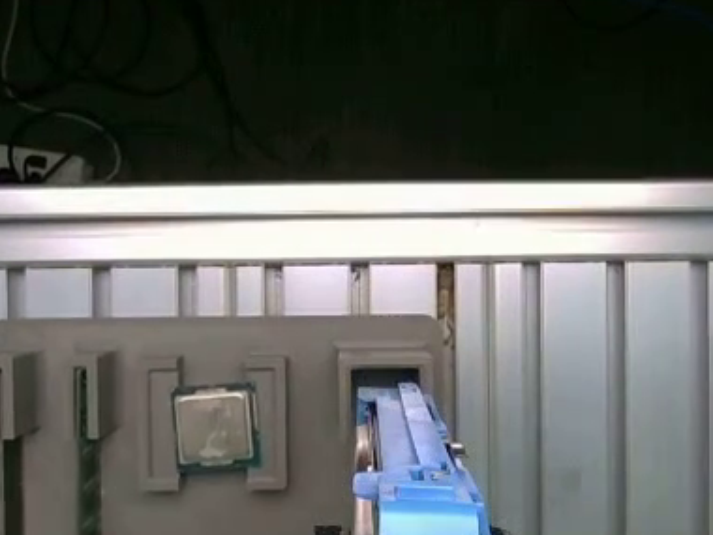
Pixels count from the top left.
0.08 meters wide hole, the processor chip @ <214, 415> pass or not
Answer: yes
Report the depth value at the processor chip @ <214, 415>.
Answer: ~32.2 centimeters
